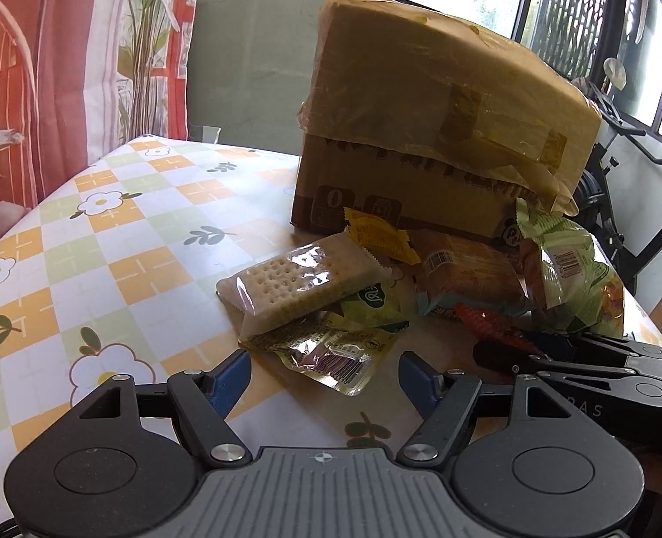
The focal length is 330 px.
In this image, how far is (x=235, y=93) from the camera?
1220mm

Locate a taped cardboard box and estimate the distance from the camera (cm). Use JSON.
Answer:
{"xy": [422, 127], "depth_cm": 24.3}

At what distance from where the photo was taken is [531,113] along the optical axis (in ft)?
0.748

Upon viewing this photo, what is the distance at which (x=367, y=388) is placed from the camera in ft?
0.610

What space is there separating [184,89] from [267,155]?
0.412 metres

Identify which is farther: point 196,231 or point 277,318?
point 196,231

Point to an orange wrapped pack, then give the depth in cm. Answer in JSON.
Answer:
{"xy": [465, 271], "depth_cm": 24.0}

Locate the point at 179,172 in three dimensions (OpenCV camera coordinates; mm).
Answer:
(-190, -123, 370)

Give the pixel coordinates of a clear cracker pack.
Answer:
(295, 285)

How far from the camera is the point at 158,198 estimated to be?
0.310m

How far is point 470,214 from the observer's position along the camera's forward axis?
0.295m

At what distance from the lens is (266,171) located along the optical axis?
16.46 inches

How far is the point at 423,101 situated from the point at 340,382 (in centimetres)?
21.6

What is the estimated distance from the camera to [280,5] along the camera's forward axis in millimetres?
1011

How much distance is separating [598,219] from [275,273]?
170.5 centimetres

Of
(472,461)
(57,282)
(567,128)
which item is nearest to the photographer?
(472,461)

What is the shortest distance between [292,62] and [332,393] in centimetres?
138.1

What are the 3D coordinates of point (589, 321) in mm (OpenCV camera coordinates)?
(208, 40, 199)

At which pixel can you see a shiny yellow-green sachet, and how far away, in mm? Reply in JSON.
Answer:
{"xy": [331, 354], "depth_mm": 187}

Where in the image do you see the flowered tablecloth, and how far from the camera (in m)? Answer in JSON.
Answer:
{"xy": [112, 245], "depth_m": 0.235}

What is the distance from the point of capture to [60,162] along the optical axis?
32.3 centimetres

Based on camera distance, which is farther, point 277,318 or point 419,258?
point 419,258
